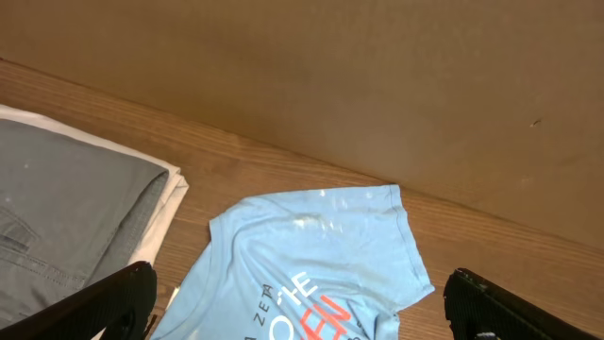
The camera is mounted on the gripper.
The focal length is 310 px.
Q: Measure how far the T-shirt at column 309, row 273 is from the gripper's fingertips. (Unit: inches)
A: It's 14.4 in.
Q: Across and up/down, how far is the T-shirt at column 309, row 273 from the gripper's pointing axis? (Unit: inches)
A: The gripper should go 0.3 in right and 10.1 in down.
